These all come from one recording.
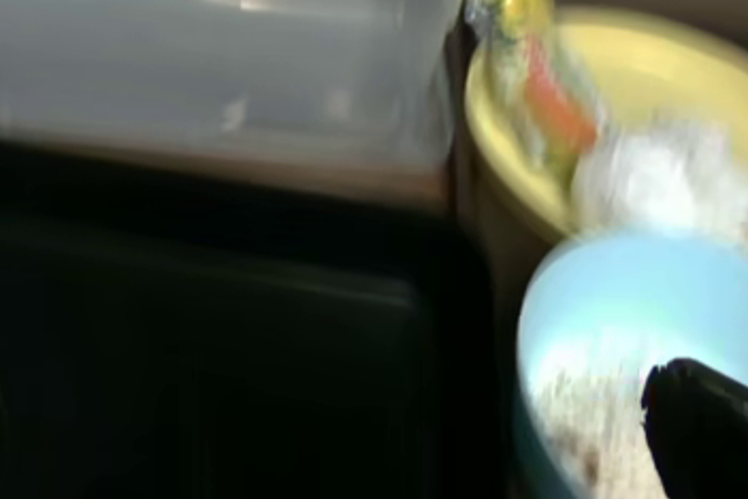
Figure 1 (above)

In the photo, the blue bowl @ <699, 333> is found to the right of the gripper.
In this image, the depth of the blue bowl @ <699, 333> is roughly 10.2 inches.
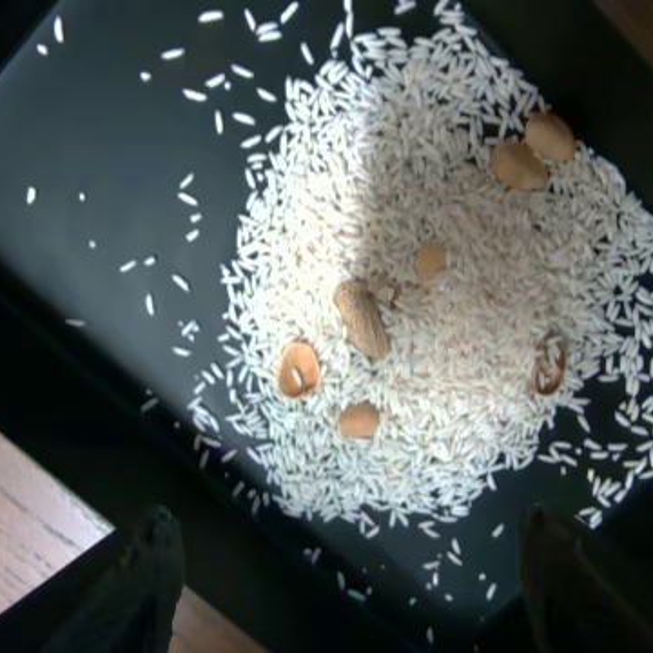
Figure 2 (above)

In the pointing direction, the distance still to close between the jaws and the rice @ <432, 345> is 4.0 inches.
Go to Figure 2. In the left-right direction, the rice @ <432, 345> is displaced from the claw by 1.1 inches to the right.
